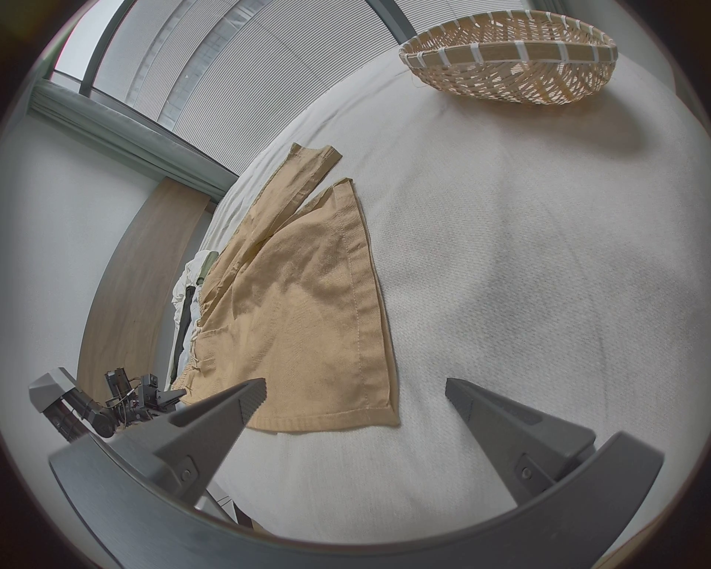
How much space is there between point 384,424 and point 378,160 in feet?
0.881

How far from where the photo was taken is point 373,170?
209mm

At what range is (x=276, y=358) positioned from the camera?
19.7 cm

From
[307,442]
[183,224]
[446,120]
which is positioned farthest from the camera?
[183,224]

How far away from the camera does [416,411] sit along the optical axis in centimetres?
10.2

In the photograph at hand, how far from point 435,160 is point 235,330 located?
353 millimetres

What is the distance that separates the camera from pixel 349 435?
0.120 m

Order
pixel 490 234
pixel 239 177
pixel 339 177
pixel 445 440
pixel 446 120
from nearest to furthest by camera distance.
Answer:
pixel 445 440
pixel 490 234
pixel 446 120
pixel 339 177
pixel 239 177

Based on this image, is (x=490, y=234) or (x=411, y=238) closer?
(x=490, y=234)

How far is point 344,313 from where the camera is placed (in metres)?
0.161

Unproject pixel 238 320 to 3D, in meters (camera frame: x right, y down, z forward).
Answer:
(-0.185, 0.058, 0.277)

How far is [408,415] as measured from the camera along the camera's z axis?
0.103 metres

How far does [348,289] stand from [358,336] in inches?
1.64

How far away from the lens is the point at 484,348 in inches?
3.60

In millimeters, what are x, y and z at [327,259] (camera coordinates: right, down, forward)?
(-26, -25, 186)

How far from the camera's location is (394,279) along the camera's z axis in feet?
0.469

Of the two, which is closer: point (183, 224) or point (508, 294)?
point (508, 294)

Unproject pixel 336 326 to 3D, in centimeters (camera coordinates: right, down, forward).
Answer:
(-1.4, 3.5, 16.1)

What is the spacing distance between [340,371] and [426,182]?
0.180 m

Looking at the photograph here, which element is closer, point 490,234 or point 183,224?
point 490,234

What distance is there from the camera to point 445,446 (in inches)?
3.28

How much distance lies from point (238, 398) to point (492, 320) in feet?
0.450

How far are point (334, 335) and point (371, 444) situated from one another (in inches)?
3.54
